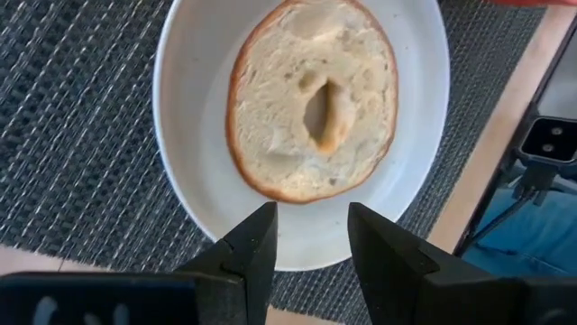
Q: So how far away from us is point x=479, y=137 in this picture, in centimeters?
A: Approx. 28 cm.
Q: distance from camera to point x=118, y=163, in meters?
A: Approx. 0.13 m.
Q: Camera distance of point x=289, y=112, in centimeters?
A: Approx. 15 cm.
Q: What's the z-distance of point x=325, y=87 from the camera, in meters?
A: Approx. 0.16 m.
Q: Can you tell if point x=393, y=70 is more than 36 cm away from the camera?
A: No.
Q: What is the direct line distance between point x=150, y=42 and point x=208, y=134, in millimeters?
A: Approx. 48 mm.
